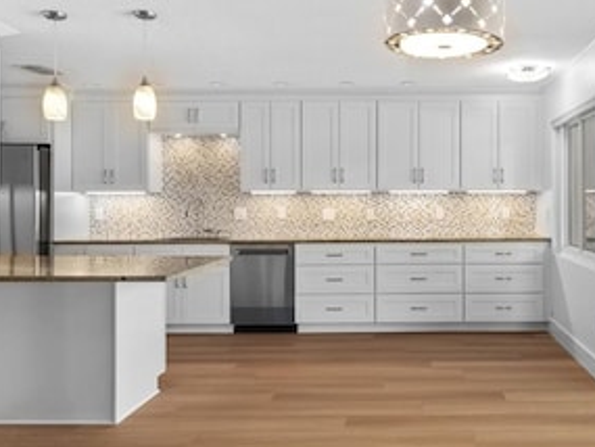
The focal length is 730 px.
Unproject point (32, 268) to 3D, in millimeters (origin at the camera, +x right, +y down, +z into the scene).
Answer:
(-1511, 259, 4583)

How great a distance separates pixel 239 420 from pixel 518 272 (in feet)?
11.4

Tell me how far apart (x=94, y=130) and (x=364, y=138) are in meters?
2.60

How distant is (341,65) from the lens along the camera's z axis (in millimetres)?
5909

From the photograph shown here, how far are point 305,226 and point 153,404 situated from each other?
316cm

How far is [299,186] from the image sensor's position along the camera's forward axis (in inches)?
287

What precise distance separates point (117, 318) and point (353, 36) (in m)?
2.33

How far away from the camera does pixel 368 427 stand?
409 centimetres

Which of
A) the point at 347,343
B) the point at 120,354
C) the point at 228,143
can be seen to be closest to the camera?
the point at 120,354

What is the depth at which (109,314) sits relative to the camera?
4419mm

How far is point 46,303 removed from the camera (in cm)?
451

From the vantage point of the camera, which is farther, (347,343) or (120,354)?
(347,343)

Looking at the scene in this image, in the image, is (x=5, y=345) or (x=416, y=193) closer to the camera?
(x=5, y=345)

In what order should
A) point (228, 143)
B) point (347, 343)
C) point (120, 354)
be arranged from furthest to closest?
point (228, 143), point (347, 343), point (120, 354)

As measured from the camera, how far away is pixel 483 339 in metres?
6.47

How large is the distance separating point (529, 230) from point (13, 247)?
16.1 feet

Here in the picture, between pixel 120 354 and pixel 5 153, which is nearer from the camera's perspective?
pixel 120 354

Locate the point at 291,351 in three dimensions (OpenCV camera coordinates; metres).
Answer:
(-0.03, 1.09, 6.28)

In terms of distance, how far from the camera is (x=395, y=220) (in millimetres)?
7501

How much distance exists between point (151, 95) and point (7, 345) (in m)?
1.67

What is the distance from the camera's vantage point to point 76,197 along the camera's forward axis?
7.70m

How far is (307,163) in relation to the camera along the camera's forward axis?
7.26 meters

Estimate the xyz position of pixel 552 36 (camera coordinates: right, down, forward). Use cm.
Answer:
(171, -126, 467)
